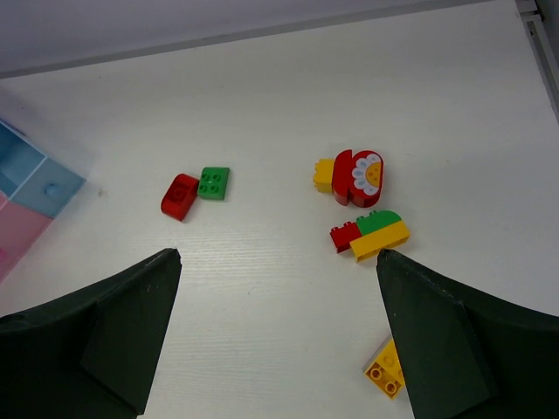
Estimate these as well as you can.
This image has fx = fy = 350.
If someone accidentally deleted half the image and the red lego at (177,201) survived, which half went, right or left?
Right

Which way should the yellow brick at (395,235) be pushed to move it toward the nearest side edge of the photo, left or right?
Right

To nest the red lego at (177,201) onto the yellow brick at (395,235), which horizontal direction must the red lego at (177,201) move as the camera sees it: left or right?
Right

